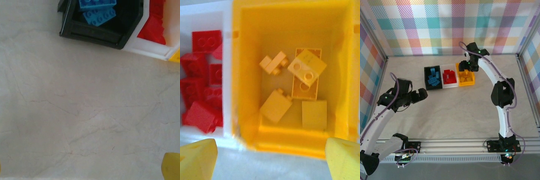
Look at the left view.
1. Is the black container at (90, 35) leftwards compared to the claw? Answer in JSON.
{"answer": false}
2. how far in front of the tool tip is the black container at (90, 35), along the approach
(Unit: millimeters) Answer in JSON.
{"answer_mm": 223}
